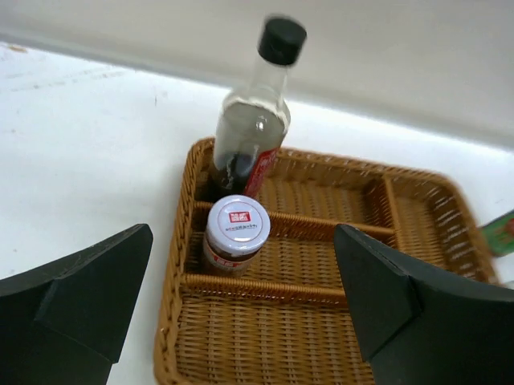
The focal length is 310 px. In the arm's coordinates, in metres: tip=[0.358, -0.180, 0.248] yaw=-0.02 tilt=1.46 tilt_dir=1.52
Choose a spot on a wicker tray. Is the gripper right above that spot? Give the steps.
Wicker tray: at (242, 287)
Spot straight below the gripper: (199, 324)
Offset right in the image ≈ 0.036 m
Offset up in the image ≈ 0.029 m
Image right, in the arm's axes = (cos(yaw), sin(yaw)) = (cos(-0.02), sin(-0.02)) = (1.000, -0.020)
Image up, in the arm's axes = (-sin(yaw), cos(yaw)) = (0.020, 1.000)
Move = offset right · image right + offset up · image up = 0.036 · (1.000, -0.020) + 0.029 · (0.020, 1.000) = (0.037, 0.028) m
New position = tip + move = (0.358, -0.180) + (0.037, 0.028) = (0.395, -0.152) m
Length of the move = √(0.037² + 0.028²) = 0.046 m
Lined up (within 0.02 m)? 0.046 ≥ 0.02, so no
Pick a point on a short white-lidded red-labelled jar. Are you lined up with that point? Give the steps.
Short white-lidded red-labelled jar: at (234, 233)
Spot straight below the gripper: (199, 324)
Offset right in the image ≈ 0.019 m
Offset up in the image ≈ 0.065 m
Image right, in the arm's axes = (cos(yaw), sin(yaw)) = (cos(-0.02), sin(-0.02)) = (1.000, -0.020)
Image up, in the arm's axes = (-sin(yaw), cos(yaw)) = (0.020, 1.000)
Move = offset right · image right + offset up · image up = 0.019 · (1.000, -0.020) + 0.065 · (0.020, 1.000) = (0.020, 0.065) m
New position = tip + move = (0.358, -0.180) + (0.020, 0.065) = (0.378, -0.115) m
Length of the move = √(0.020² + 0.065²) = 0.068 m
Lined up (within 0.02 m)? 0.068 ≥ 0.02, so no
